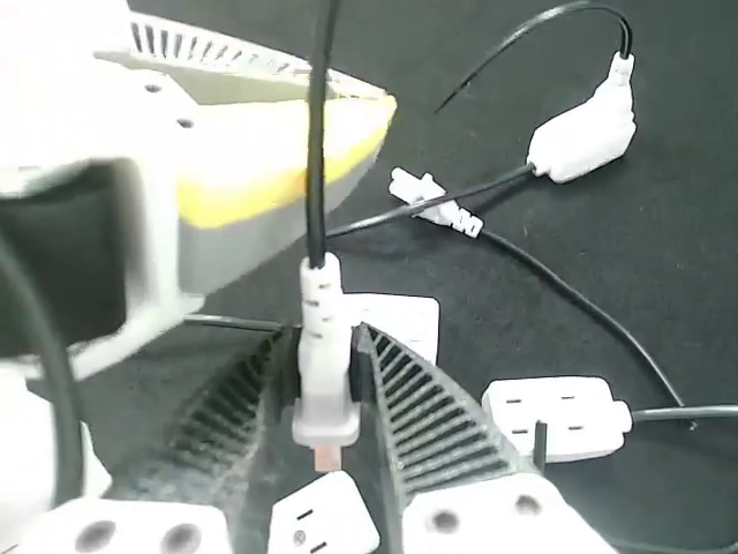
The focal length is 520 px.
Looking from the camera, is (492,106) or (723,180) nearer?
(723,180)

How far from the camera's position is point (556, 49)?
0.350 m

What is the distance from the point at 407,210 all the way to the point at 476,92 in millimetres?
119

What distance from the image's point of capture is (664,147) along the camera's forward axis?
11.76 inches

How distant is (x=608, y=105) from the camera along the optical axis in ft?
0.905

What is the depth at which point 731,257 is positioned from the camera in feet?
0.847

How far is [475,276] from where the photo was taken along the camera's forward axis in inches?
10.30

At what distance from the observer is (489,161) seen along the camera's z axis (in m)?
0.301

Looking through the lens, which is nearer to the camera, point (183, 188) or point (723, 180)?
point (183, 188)

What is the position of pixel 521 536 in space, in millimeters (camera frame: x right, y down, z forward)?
(22, 36, 71)

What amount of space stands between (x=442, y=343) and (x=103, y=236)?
18.6 cm

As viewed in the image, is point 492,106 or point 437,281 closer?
point 437,281

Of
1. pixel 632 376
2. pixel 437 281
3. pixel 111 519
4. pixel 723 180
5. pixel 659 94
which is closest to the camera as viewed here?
pixel 111 519

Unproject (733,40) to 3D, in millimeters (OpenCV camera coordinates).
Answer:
(246, -150, 345)

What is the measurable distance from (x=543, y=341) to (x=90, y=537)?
20.8 cm

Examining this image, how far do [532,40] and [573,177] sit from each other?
0.125 meters

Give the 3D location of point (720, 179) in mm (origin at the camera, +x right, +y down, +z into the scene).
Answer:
(193, -48, 284)

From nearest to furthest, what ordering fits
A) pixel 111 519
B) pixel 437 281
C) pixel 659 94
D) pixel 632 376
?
pixel 111 519 → pixel 632 376 → pixel 437 281 → pixel 659 94

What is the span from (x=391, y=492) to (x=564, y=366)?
0.172 metres

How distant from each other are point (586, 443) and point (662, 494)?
3.9cm

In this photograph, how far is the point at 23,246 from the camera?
0.073m

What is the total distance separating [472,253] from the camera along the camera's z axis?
269 millimetres

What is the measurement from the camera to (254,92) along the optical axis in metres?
0.122
